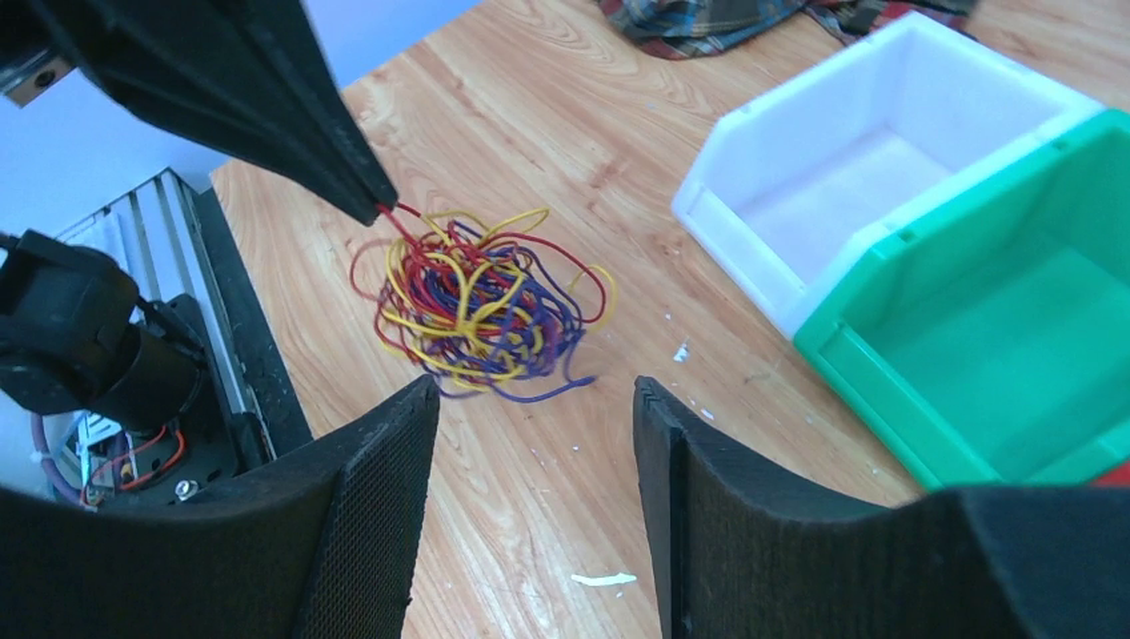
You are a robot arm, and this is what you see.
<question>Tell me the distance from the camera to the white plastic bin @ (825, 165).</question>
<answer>From the lens, the white plastic bin @ (825, 165) is about 39.7cm away.</answer>
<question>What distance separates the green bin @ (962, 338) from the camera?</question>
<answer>The photo places the green bin @ (962, 338) at a depth of 31.2cm.</answer>
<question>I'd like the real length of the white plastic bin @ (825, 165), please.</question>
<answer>In the real world, the longest dimension of the white plastic bin @ (825, 165) is about 18.7cm.</answer>
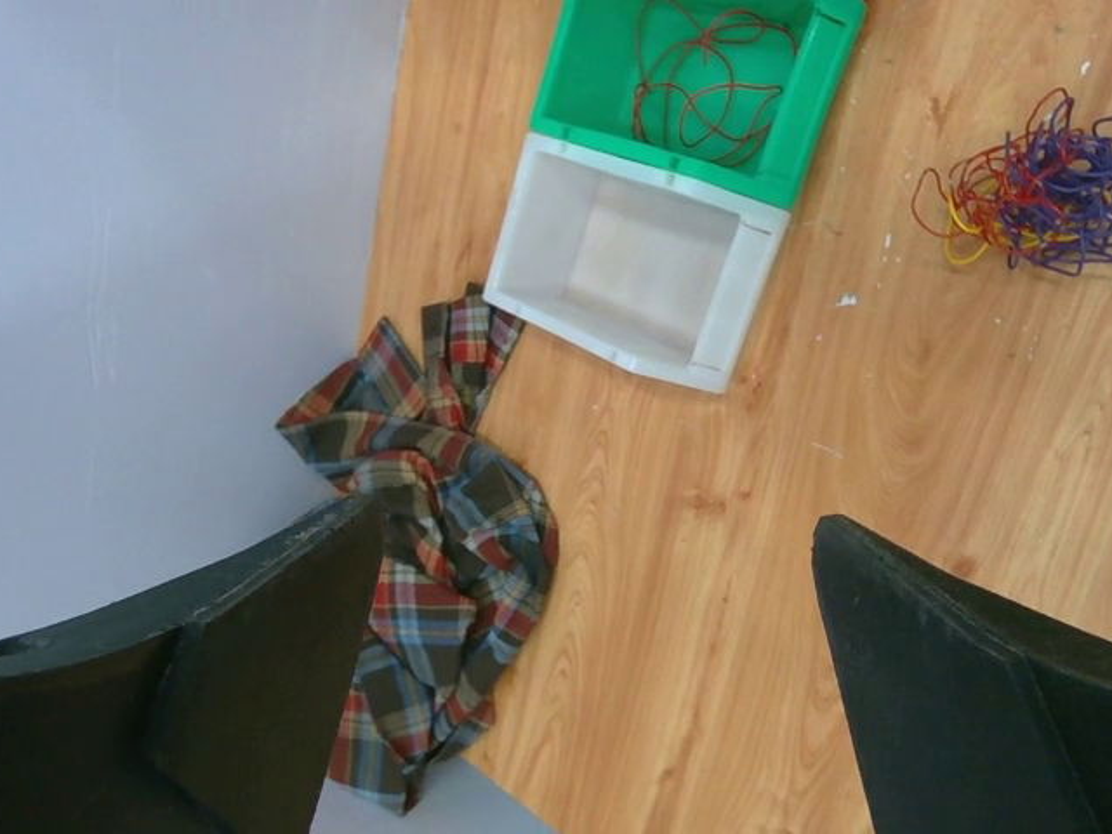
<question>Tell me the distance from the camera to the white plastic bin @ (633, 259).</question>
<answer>From the lens, the white plastic bin @ (633, 259) is about 55.7cm away.</answer>
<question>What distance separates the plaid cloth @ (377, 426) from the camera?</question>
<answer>The photo places the plaid cloth @ (377, 426) at a depth of 70.2cm.</answer>
